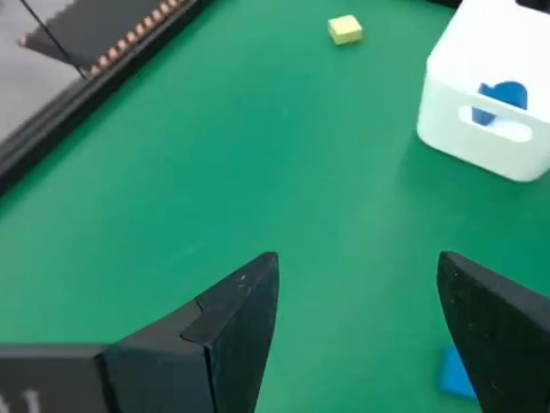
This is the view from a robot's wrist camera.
> Which direction, left or right, would the small tan block at (345, 28) need to go to end up on the other side of the blue block at (454, 383) as seen by the camera?
Right.
> If depth keying removed only the more distant of the small tan block at (345, 28) and the blue block at (454, 383), would the blue block at (454, 383) stay in the picture?
Yes.
> Which of the small tan block at (345, 28) or the blue block at (454, 383) would a right-to-left scan of the image pass over second?
The small tan block.
> Using a heat-style depth colormap where near is light and far is dark, would the blue block at (454, 383) or the small tan block at (345, 28) be the lighter patch? Answer the small tan block at (345, 28) or the blue block at (454, 383).
The blue block.
